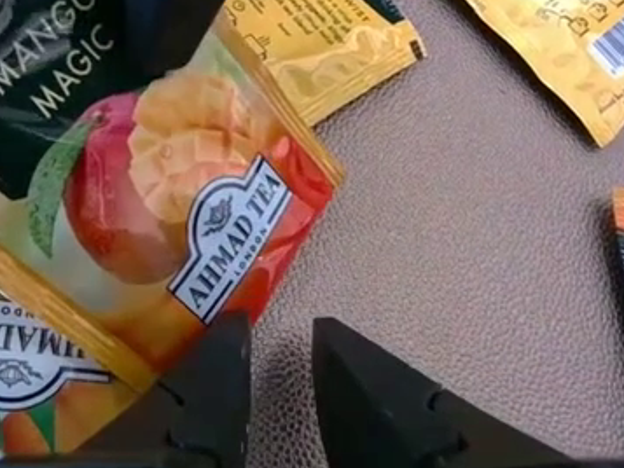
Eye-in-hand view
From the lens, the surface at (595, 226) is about 5.8 inches away.
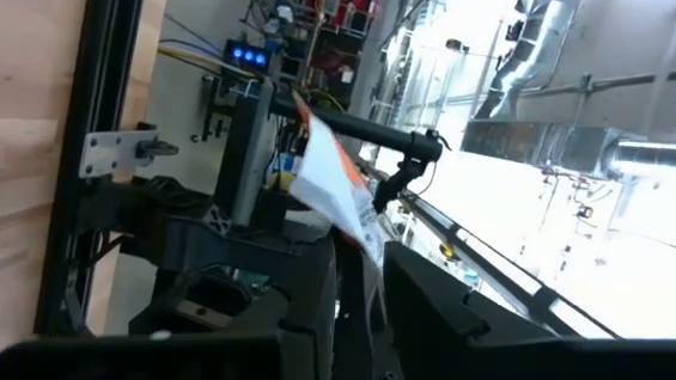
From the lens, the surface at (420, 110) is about 197.6 inches away.
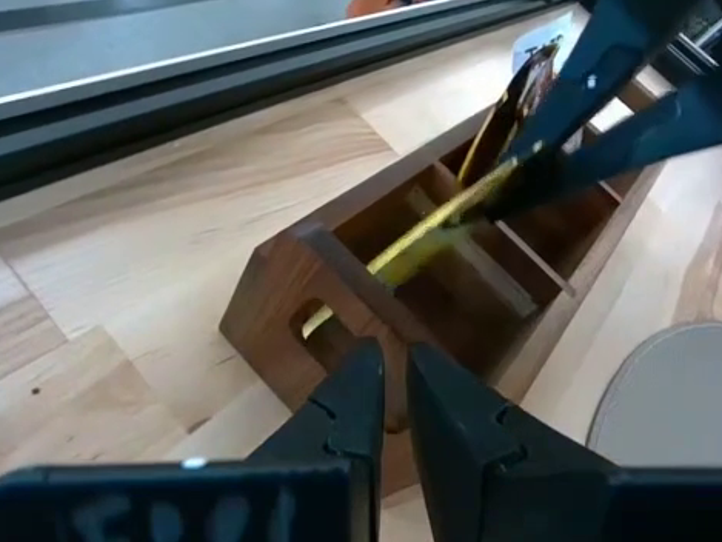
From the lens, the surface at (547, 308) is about 6.5 inches away.
